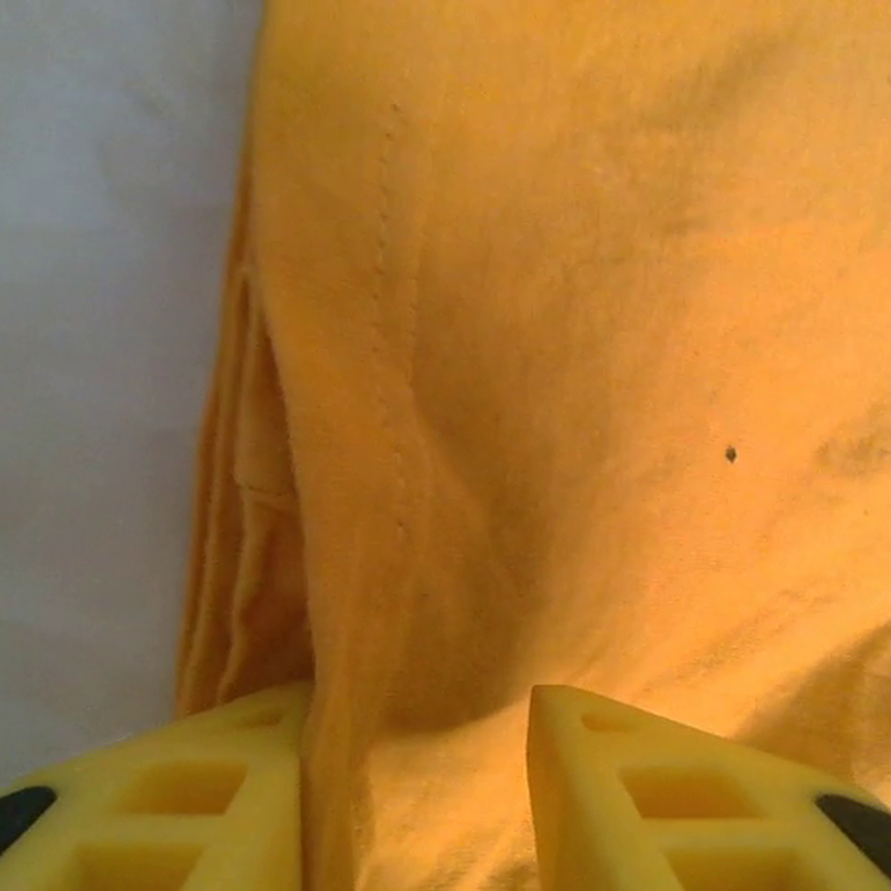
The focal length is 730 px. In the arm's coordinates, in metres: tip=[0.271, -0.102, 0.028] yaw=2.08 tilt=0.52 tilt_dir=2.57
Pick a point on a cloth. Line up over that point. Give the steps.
Cloth: pixel (624, 390)
Where the gripper would land: (420, 700)
Offset right in the image ≈ 0.031 m
Offset up in the image ≈ 0.040 m
Image right, in the arm's axes = (cos(yaw), sin(yaw)) = (cos(2.08), sin(2.08)) = (-0.487, 0.873)
Image up, in the arm's axes = (-sin(yaw), cos(yaw)) = (-0.873, -0.487)
Move = offset right × image right + offset up × image up = 0.031 × (-0.487, 0.873) + 0.040 × (-0.873, -0.487) = (-0.050, 0.008) m
New position = tip + move = (0.271, -0.102) + (-0.050, 0.008) = (0.221, -0.094) m
Length of the move = √((-0.050)² + 0.008²) = 0.051 m
Lined up already (within 0.02 m)? 0.051 ≥ 0.02, so no
